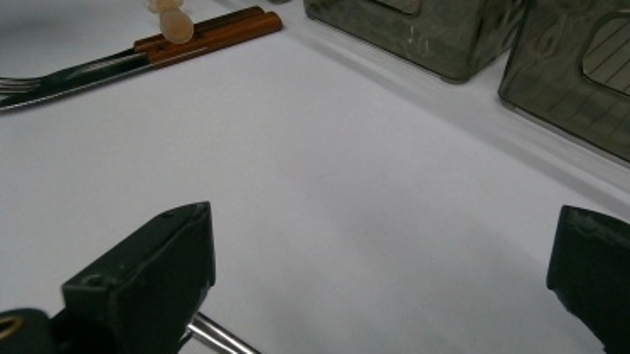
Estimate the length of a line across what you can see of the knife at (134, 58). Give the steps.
Physical size ≈ 16.5 cm
Endpoints: (40, 86), (277, 16)
Size in pixels = √((277 - 40)² + (86 - 16)²) = 247 px
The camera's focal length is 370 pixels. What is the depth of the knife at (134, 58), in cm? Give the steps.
Distance from the camera = focal length × physical size / size in pixels = 370 × 16.5 / 247 = 24.7 cm
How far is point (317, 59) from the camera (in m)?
0.246
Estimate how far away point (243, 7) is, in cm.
30.7
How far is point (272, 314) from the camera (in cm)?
13.7
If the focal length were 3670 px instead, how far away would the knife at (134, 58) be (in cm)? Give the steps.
Distance from the camera = focal length × physical size / size in pixels = 3670 × 16.5 / 247 = 245.2 cm
